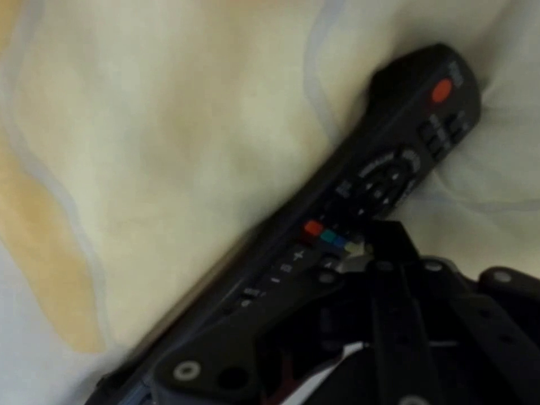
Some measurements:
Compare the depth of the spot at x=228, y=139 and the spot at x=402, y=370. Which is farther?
It would be the spot at x=228, y=139.
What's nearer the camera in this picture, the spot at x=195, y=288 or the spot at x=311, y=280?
That's the spot at x=311, y=280.
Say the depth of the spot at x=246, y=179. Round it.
About 13 cm from the camera.
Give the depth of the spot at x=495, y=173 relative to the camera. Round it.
I'd estimate 15 cm.
